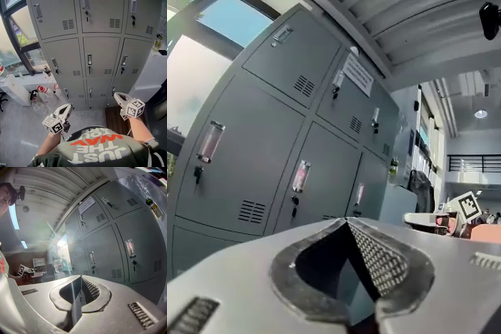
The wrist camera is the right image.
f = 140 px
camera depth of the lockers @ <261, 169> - 38.2cm
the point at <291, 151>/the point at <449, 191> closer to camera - the point at <291, 151>
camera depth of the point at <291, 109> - 42.5cm
